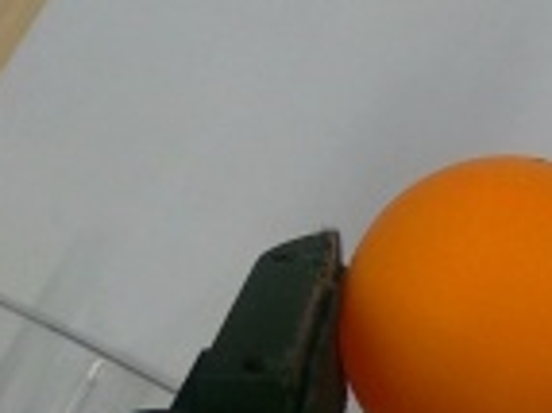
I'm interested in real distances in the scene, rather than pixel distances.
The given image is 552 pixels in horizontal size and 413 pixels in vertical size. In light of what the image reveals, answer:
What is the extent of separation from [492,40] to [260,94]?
9.9 cm

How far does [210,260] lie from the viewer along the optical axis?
340 mm

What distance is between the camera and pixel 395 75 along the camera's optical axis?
338 mm

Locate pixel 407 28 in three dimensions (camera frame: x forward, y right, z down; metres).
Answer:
(0.344, 0.055, -0.073)

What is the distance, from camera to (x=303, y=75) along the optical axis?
356 mm

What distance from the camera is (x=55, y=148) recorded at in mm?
393

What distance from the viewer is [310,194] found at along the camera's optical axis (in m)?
0.333

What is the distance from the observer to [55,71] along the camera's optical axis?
41.1 cm

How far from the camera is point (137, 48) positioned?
0.397 meters

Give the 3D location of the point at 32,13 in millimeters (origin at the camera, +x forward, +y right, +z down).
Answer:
(445, -116, -94)

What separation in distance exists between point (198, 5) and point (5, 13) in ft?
0.389

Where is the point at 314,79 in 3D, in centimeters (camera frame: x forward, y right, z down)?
(35.3, 1.7, -5.2)

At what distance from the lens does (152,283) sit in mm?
347

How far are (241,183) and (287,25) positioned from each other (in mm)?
74

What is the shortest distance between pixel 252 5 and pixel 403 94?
0.087 metres

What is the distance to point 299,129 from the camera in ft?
1.138
